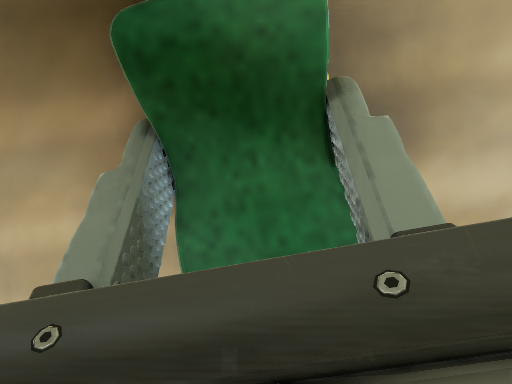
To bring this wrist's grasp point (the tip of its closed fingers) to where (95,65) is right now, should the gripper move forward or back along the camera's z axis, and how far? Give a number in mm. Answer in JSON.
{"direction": "forward", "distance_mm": 27}

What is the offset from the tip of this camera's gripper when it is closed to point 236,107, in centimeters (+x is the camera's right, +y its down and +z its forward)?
(-0.3, -0.2, -1.8)

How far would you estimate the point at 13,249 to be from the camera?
20.6cm

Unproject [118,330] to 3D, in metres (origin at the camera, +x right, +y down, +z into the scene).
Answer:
(-0.020, 0.020, 0.064)

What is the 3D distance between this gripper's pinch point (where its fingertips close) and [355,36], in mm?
57

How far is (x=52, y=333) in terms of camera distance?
0.215 ft

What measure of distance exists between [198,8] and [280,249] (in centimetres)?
7.8

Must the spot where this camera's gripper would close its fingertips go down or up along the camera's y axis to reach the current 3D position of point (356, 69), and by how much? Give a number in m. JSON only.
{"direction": "up", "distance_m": 0.024}

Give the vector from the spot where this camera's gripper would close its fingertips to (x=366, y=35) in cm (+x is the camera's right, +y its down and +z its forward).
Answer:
(4.5, -3.6, 1.7)

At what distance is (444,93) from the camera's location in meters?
0.173

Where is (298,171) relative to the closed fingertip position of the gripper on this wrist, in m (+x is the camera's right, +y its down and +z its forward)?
(0.016, 0.017, -0.014)

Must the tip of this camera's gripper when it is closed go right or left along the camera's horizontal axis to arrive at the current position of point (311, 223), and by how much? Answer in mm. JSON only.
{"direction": "right", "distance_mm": 21}

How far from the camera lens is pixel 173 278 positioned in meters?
0.069

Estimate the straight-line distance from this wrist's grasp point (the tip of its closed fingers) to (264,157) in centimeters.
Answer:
2.0

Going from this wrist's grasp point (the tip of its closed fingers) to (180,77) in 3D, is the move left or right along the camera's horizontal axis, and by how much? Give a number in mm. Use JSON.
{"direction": "left", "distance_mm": 19}

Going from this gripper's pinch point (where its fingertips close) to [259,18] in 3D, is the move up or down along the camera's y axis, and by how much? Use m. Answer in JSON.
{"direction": "up", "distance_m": 0.025}

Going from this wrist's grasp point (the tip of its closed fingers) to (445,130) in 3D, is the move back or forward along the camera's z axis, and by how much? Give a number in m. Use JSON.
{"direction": "forward", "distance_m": 0.026}

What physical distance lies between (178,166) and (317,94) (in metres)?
0.048

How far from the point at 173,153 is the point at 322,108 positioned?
0.155 feet

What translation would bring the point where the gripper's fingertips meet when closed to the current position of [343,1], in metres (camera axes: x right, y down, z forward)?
(0.036, -0.048, 0.014)
